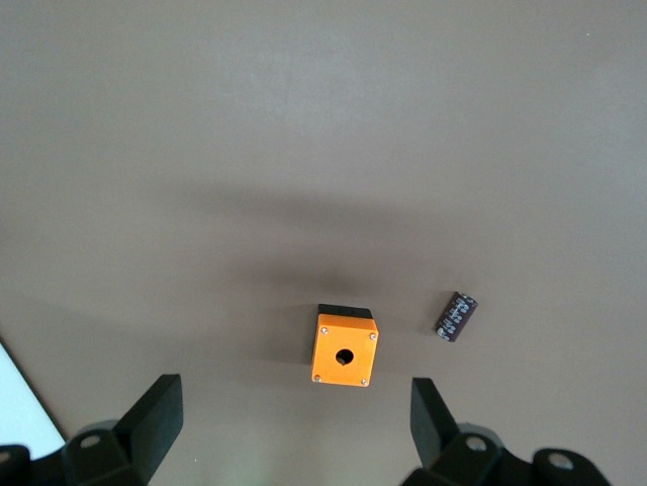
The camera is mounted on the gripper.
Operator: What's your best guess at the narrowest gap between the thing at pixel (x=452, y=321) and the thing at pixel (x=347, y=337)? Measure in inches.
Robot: About 3.5 inches
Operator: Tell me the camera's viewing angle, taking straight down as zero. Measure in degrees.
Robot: About 16 degrees
